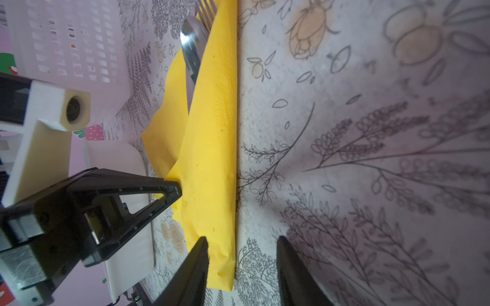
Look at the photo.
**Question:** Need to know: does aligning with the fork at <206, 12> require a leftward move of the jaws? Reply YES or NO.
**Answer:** YES.

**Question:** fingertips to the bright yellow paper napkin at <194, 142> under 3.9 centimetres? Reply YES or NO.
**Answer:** NO.

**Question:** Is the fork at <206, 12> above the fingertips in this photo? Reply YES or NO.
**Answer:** YES.

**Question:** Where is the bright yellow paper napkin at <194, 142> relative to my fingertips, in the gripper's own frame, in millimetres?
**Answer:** The gripper should go 33 millimetres left, 35 millimetres up and 53 millimetres forward.

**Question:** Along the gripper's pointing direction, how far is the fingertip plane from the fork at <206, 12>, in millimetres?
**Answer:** 80 millimetres in the pointing direction.

